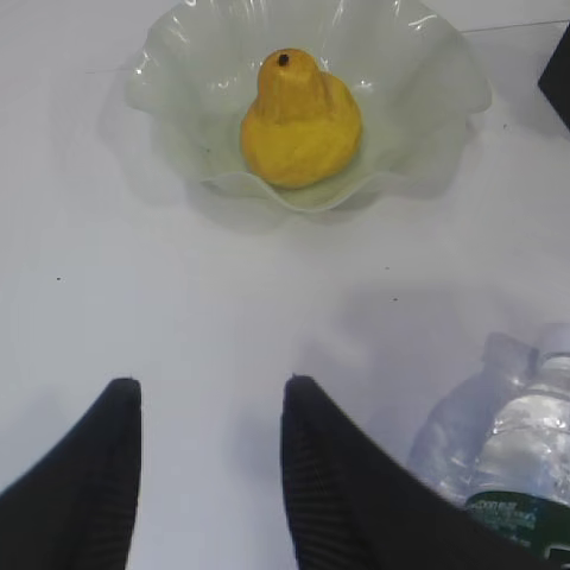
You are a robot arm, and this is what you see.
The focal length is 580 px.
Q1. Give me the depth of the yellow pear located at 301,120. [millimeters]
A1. 335 mm

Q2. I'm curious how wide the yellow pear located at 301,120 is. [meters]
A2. 0.068 m

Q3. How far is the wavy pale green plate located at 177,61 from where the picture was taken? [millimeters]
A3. 405 mm

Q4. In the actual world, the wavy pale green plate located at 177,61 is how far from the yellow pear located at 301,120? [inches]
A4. 4.6 in

